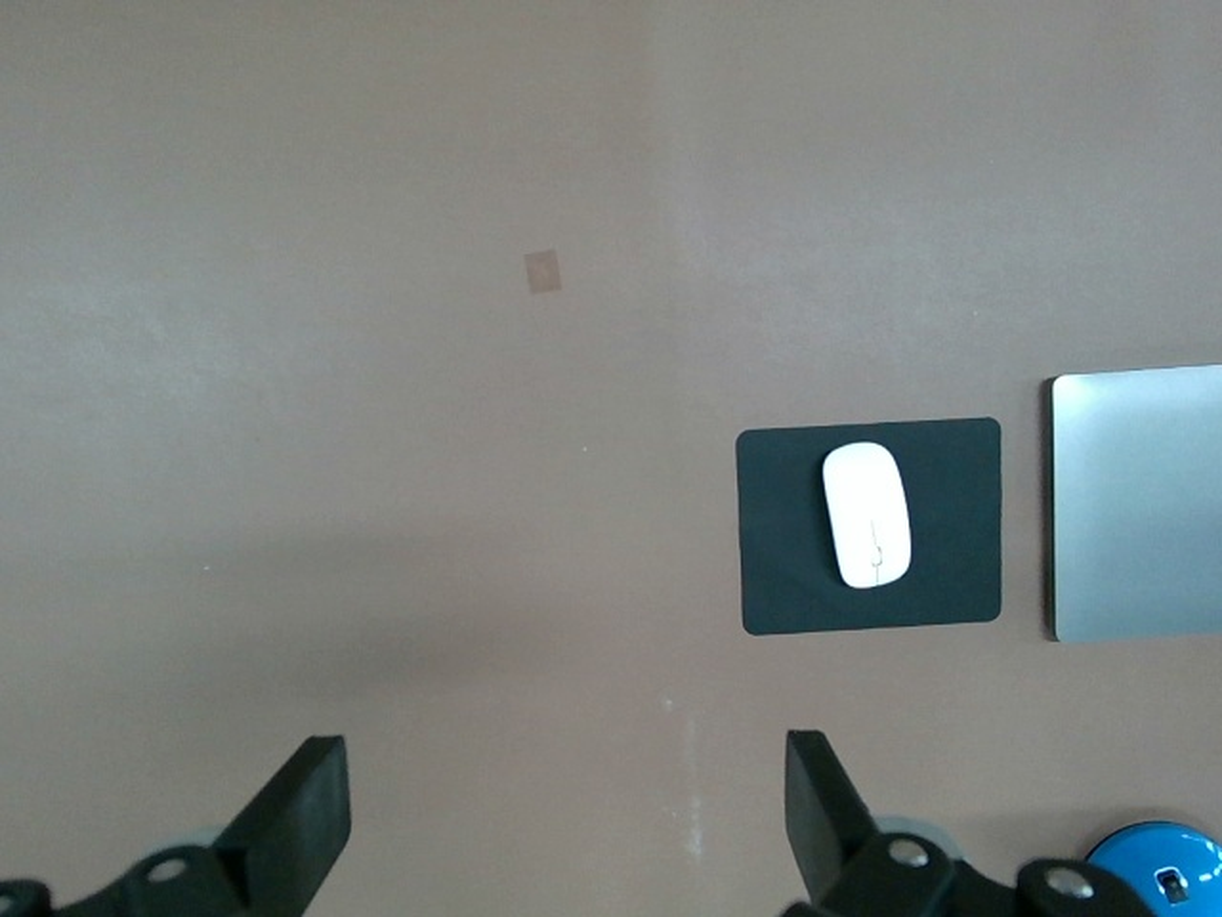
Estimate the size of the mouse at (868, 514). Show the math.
Physical size ≈ 11.3 cm
Opposite edges: (856, 441), (880, 585)
Apparent size = sqrt((880 - 856)^2 + (585 - 441)^2) = 146 px
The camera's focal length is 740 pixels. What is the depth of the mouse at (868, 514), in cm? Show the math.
Distance = focal length * physical size / apparent size = 740 * 11.3 / 146 = 57.3 cm
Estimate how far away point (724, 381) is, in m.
0.568
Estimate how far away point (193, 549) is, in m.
0.574
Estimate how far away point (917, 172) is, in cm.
55.4
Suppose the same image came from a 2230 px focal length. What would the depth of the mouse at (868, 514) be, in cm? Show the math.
Distance = focal length * physical size / apparent size = 2230 * 11.3 / 146 = 172.6 cm
